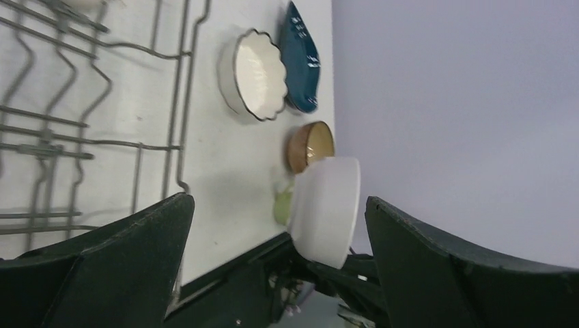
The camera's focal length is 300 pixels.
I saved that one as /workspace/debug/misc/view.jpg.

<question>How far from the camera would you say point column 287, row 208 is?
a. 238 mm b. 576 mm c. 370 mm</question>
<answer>b. 576 mm</answer>
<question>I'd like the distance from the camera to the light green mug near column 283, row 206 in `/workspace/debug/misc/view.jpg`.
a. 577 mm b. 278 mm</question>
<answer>a. 577 mm</answer>
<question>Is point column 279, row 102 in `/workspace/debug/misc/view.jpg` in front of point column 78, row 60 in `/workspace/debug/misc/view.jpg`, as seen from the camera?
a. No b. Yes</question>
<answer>a. No</answer>
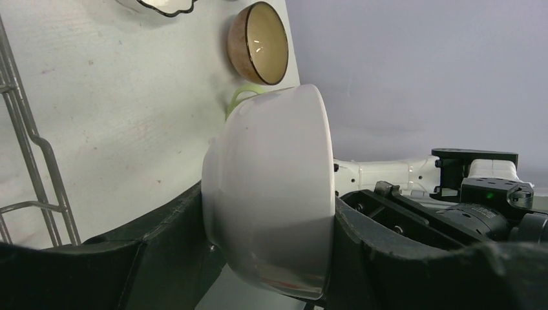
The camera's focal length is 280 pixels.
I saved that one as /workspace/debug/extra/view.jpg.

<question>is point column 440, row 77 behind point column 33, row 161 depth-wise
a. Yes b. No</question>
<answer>a. Yes</answer>
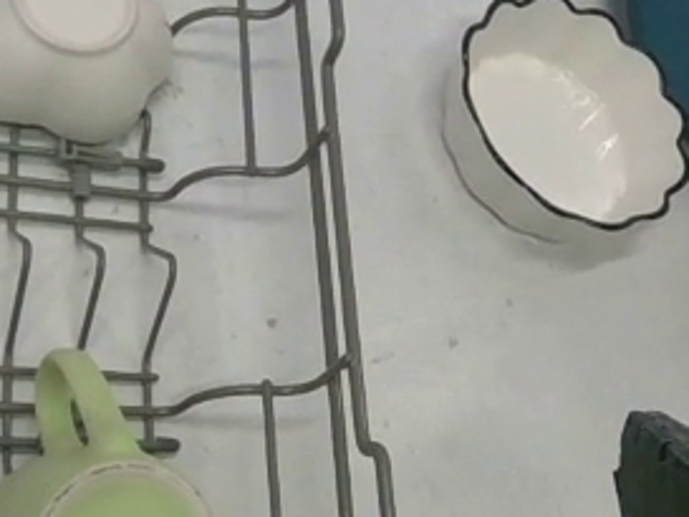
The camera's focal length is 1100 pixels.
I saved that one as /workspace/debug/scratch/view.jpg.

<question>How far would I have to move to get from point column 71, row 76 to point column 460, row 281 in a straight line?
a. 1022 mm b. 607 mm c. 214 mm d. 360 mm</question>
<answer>c. 214 mm</answer>
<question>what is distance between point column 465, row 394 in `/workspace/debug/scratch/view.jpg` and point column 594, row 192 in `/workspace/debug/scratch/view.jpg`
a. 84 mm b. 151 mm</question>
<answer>b. 151 mm</answer>
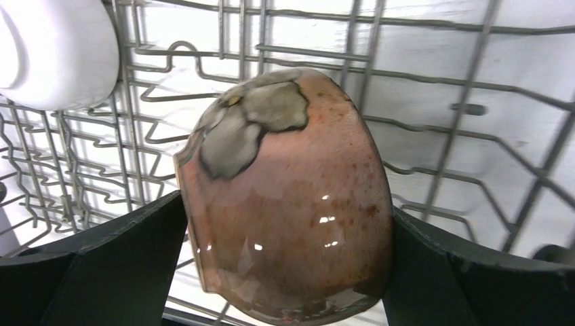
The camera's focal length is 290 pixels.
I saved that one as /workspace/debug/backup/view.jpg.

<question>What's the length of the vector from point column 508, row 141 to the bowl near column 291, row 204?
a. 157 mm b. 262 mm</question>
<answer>a. 157 mm</answer>
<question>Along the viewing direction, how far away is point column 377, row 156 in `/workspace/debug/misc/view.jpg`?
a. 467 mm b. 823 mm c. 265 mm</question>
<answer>b. 823 mm</answer>
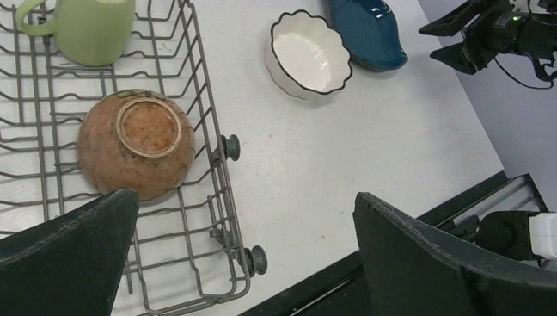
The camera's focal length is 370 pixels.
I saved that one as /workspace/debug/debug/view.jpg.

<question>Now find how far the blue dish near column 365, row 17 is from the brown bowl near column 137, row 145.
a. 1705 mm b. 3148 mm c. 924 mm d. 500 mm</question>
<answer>d. 500 mm</answer>
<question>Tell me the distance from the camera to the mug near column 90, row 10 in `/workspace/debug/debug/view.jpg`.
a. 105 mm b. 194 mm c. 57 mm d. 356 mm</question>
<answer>d. 356 mm</answer>
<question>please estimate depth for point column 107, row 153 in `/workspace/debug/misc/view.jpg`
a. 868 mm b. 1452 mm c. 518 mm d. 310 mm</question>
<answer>d. 310 mm</answer>
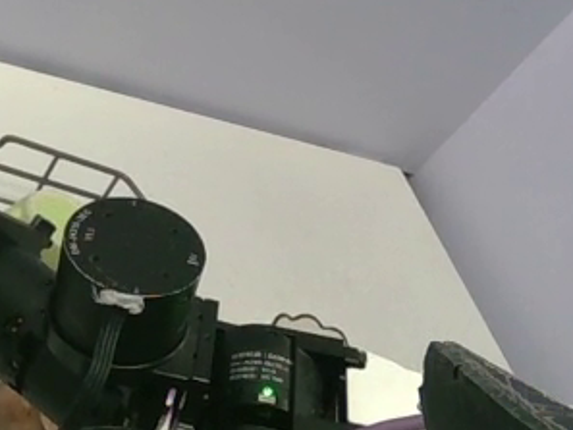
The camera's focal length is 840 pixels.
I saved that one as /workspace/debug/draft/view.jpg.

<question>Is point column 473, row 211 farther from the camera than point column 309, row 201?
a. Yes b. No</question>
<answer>a. Yes</answer>
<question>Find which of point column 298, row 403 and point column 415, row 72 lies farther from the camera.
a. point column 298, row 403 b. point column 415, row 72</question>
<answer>b. point column 415, row 72</answer>
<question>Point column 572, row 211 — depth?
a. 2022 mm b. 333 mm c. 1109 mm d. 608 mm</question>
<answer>c. 1109 mm</answer>
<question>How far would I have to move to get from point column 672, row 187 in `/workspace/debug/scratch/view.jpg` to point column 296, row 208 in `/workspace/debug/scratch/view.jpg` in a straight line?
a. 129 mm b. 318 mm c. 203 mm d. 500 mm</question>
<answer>c. 203 mm</answer>
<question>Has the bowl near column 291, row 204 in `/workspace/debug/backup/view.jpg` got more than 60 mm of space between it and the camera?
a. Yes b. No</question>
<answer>a. Yes</answer>
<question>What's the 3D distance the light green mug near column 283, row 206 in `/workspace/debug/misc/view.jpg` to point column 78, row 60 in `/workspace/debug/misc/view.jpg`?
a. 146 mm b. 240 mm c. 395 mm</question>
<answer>c. 395 mm</answer>
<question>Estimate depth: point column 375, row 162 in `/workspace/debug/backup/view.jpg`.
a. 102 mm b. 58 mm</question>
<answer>a. 102 mm</answer>
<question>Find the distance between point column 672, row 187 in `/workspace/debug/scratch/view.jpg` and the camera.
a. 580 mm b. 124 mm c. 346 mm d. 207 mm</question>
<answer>a. 580 mm</answer>
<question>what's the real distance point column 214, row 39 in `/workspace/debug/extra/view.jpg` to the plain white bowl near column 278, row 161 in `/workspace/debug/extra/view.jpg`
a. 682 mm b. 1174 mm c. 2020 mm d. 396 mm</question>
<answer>d. 396 mm</answer>
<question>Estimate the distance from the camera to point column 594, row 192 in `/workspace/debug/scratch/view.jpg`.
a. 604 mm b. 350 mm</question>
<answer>a. 604 mm</answer>
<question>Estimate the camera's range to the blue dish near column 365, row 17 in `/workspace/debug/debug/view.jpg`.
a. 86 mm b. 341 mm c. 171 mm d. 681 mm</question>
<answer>d. 681 mm</answer>
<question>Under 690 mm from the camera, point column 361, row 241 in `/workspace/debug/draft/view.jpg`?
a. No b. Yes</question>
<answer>a. No</answer>
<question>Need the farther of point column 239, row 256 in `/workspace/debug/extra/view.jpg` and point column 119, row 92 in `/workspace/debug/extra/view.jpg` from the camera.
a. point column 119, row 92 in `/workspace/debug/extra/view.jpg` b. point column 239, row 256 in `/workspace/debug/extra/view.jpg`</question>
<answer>a. point column 119, row 92 in `/workspace/debug/extra/view.jpg`</answer>
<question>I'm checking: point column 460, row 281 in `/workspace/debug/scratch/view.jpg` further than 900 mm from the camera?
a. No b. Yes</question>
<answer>a. No</answer>
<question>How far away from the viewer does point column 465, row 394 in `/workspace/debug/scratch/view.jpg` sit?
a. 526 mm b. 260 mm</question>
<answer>a. 526 mm</answer>
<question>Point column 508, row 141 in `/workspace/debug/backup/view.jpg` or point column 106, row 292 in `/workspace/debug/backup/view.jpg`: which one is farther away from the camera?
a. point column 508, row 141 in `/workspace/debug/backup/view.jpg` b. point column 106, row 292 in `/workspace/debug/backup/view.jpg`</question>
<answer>a. point column 508, row 141 in `/workspace/debug/backup/view.jpg`</answer>
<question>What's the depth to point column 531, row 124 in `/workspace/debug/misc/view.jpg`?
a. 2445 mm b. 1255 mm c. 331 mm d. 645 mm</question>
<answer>d. 645 mm</answer>
